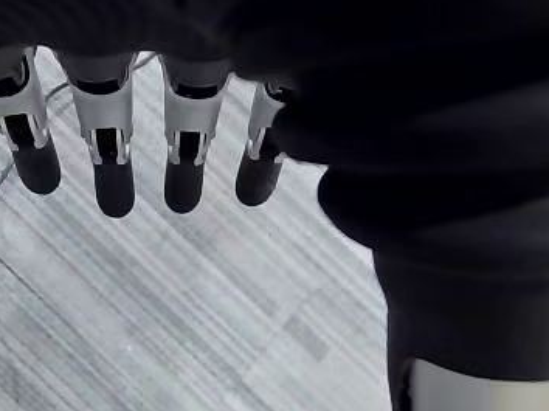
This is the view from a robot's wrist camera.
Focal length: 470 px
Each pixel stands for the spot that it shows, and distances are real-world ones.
what is distance between the point at (81, 200) and the point at (504, 385)
Reply in plain English.
=> Straight line: 62.0cm.
distance camera the point at (504, 385)
Reply in plain English.
=> The point at (504, 385) sits about 6.6cm away.
does the point at (41, 234) exceed 40cm in distance from the camera
(yes/no)
=> yes
Can you see whether the point at (236, 53) or the point at (382, 396) is farther from the camera? Reply in plain English.
=> Farther: the point at (382, 396)
Please tell me the depth of the point at (81, 200) as seen from the camera. Reply in plain English.
=> Around 61.2cm.
closer to camera: the point at (213, 185) or the point at (28, 87)? Reply in plain English.
=> It looks like the point at (28, 87) is nearer.
